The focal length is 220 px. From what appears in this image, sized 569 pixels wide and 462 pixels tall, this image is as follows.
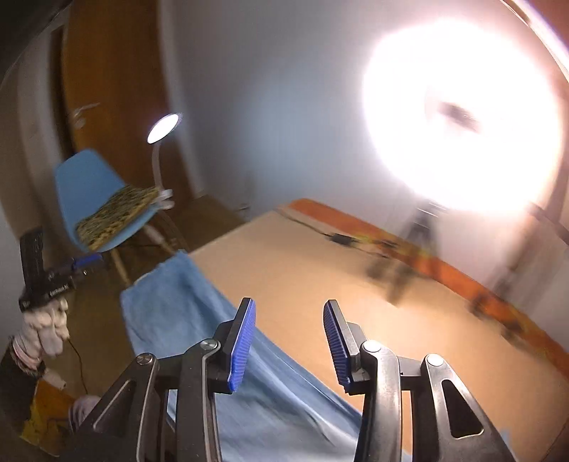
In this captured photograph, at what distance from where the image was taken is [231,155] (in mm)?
959

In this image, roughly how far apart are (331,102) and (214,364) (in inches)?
21.13

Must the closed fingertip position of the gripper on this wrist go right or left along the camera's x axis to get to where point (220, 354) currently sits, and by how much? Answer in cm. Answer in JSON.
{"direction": "left", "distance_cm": 2.5}

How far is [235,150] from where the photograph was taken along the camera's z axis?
2.956 feet

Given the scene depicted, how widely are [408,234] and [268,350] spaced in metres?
0.406

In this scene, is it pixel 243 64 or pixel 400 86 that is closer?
pixel 400 86

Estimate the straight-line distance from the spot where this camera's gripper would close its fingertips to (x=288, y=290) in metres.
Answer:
0.308

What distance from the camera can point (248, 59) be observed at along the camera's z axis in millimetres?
517

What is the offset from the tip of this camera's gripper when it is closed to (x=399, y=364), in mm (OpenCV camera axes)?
(41, 8, -64)

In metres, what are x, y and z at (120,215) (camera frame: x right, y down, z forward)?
(-0.581, -0.102, 0.622)

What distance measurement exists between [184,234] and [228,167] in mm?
534

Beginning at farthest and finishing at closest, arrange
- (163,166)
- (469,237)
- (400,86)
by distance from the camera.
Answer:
(163,166), (469,237), (400,86)

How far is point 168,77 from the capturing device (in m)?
1.085

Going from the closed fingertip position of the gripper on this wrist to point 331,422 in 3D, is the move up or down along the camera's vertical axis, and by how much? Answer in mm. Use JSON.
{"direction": "down", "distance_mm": 198}

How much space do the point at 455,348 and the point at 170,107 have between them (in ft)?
6.152

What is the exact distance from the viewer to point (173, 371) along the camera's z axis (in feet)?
0.212

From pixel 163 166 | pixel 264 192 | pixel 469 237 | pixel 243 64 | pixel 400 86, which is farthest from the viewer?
pixel 163 166

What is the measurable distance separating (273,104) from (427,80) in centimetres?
45.6

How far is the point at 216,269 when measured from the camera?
0.509 meters

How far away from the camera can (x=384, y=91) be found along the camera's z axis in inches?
12.78

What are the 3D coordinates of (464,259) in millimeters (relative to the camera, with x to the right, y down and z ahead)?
(403, 35, 377)

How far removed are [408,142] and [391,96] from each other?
9.9 centimetres

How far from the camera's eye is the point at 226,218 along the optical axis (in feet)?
4.130

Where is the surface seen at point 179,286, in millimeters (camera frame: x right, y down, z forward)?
(-241, 97, 458)

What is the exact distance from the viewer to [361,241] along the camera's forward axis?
1.682ft

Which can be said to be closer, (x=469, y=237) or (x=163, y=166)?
(x=469, y=237)

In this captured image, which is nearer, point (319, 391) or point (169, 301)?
point (319, 391)
